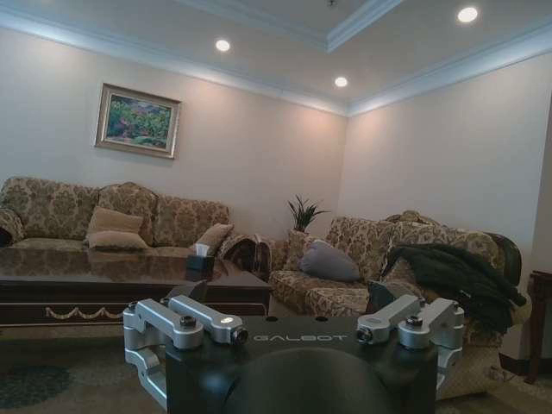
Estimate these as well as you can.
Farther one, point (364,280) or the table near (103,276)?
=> point (364,280)
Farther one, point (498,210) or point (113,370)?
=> point (498,210)
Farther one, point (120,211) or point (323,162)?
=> point (323,162)
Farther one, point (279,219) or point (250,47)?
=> point (279,219)
